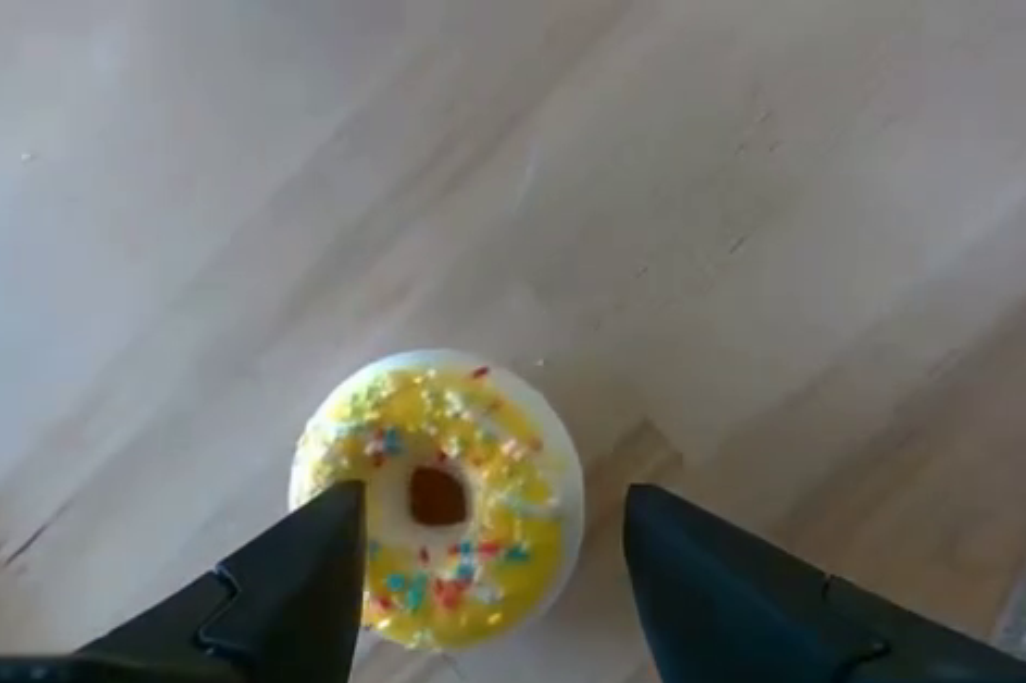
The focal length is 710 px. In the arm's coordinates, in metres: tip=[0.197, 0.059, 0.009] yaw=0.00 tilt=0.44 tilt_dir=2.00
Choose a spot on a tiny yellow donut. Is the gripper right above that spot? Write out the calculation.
Tiny yellow donut: pixel (440, 501)
Where the gripper would land: (508, 520)
Offset right in the image ≈ -0.011 m
Offset up in the image ≈ 0.003 m
Image right, in the arm's axes = (cos(yaw), sin(yaw)) = (cos(0.00), sin(0.00)) = (1.000, 0.000)
Image up, in the arm's axes = (-sin(yaw), cos(yaw)) = (0.000, 1.000)
Move = offset right · image right + offset up · image up = -0.011 · (1.000, 0.000) + 0.003 · (0.000, 1.000) = (-0.011, 0.003) m
Goal = tip + move = (0.197, 0.059) + (-0.011, 0.003) = (0.186, 0.062) m
Length of the move = √((-0.011)² + 0.003²) = 0.011 m
Lined up (within 0.02 m)? 0.011 < 0.02, so yes
